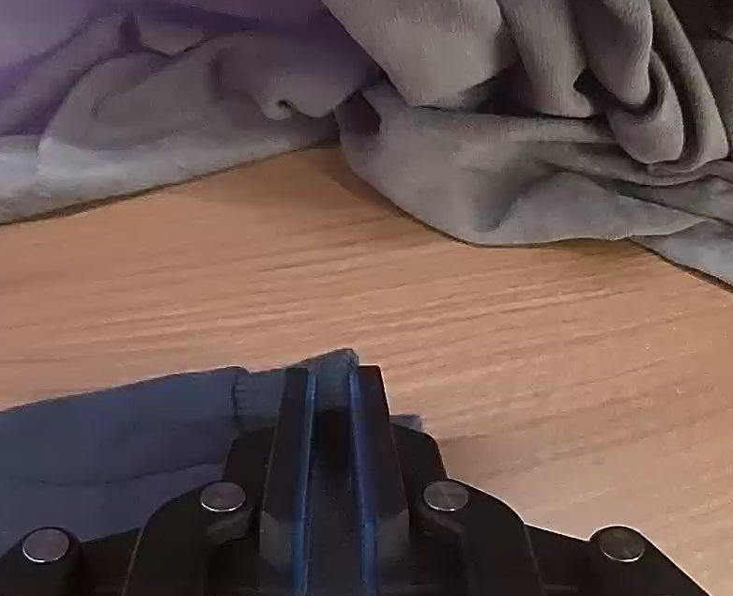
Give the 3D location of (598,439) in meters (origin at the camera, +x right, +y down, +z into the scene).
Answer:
(0.078, 0.049, 0.180)

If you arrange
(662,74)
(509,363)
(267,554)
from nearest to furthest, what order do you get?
(267,554) < (662,74) < (509,363)

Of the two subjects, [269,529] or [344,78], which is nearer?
[269,529]

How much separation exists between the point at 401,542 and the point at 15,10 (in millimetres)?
270

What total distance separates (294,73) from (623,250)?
14.9 cm

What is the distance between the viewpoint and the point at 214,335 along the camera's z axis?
20.9cm

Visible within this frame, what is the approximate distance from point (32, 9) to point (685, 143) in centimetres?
28.5

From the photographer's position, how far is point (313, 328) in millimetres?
208

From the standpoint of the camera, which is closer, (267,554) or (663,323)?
(267,554)

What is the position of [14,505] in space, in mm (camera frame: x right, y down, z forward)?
(-104, 67, 144)

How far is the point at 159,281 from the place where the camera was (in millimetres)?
223

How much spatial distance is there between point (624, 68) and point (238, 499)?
0.521ft

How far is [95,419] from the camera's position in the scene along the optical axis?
5.92 inches

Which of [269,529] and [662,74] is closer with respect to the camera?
[269,529]

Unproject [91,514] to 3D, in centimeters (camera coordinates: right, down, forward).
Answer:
(-7.5, 6.3, 14.1)

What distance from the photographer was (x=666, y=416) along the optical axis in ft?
0.593

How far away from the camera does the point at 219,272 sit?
0.223 m

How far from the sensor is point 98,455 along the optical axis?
0.479 feet

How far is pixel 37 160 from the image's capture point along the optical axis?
0.225 m

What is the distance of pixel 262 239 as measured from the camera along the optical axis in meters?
0.229

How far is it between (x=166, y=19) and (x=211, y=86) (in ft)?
0.121

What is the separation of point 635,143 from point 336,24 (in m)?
0.124

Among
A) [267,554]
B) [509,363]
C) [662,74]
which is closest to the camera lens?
[267,554]
